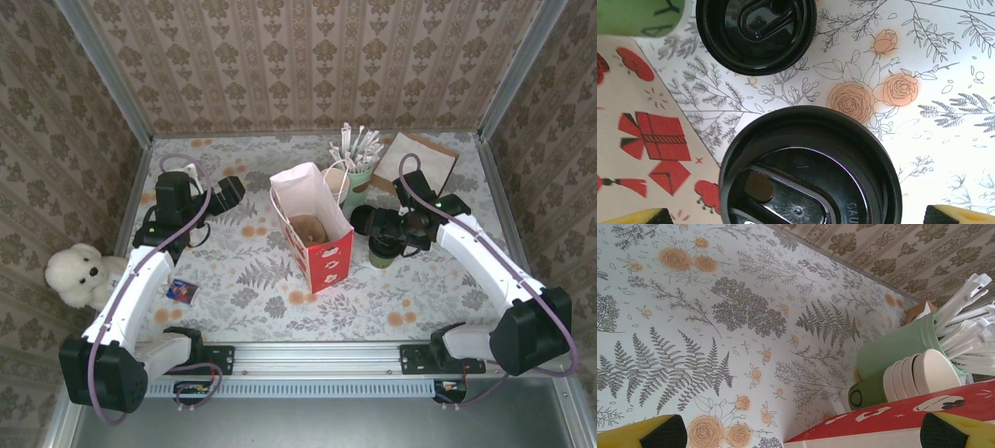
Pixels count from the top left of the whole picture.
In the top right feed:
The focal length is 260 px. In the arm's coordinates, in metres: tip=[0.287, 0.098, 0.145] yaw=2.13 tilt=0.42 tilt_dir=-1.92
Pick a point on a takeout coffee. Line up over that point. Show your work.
Takeout coffee: at (808, 190)
Going straight down, the gripper lands at: (810, 196)
Offset right in the picture ≈ -0.001 m
Offset up in the picture ≈ 0.003 m
Picture right, in the arm's axes = (cos(yaw), sin(yaw)) = (cos(2.13), sin(2.13)) = (-0.531, 0.848)
Picture up, in the arm's axes = (-sin(yaw), cos(yaw)) = (-0.848, -0.531)
Move = offset right × picture right + offset up × picture up = -0.001 × (-0.531, 0.848) + 0.003 × (-0.848, -0.531) = (-0.002, -0.002) m
Target = tip + move = (0.287, 0.098) + (-0.002, -0.002) = (0.285, 0.096) m
Length of the move = √((-0.002)² + (-0.002)²) = 0.003 m
Already lined up (within 0.02 m)? 0.003 < 0.02, so yes
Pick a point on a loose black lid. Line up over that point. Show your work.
Loose black lid: at (755, 16)
Going straight down, the gripper lands at: (810, 196)
Offset right in the picture ≈ -0.063 m
Offset up in the picture ≈ 0.108 m
Picture right, in the arm's axes = (cos(yaw), sin(yaw)) = (cos(2.13), sin(2.13)) = (-0.531, 0.848)
Picture up, in the arm's axes = (-sin(yaw), cos(yaw)) = (-0.848, -0.531)
Move = offset right × picture right + offset up × picture up = -0.063 × (-0.531, 0.848) + 0.108 × (-0.848, -0.531) = (-0.058, -0.111) m
Target = tip + move = (0.287, 0.098) + (-0.058, -0.111) = (0.229, -0.013) m
Length of the move = √((-0.058)² + (-0.111)²) = 0.125 m
Already lined up (within 0.02 m)? 0.125 ≥ 0.02, so no
